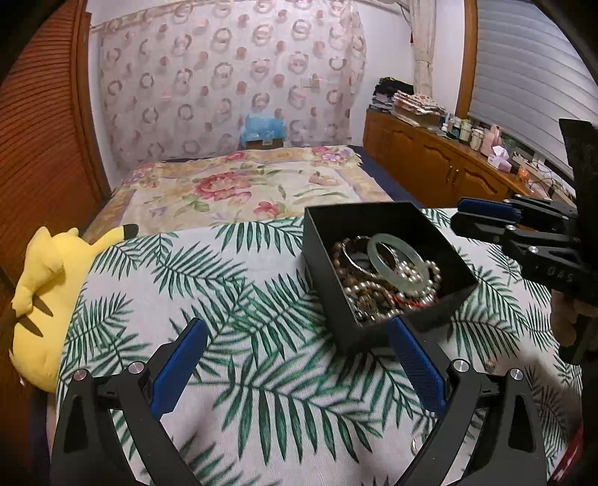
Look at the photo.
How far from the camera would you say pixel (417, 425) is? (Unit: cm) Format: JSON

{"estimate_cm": 12.3}

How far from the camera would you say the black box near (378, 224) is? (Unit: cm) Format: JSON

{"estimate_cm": 24.3}

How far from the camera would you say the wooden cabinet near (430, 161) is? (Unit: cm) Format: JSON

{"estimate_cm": 129.0}

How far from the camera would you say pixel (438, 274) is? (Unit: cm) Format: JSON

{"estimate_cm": 20.3}

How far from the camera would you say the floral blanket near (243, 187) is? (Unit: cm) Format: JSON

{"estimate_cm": 94.8}

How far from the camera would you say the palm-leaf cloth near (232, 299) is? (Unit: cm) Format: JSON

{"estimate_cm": 20.4}

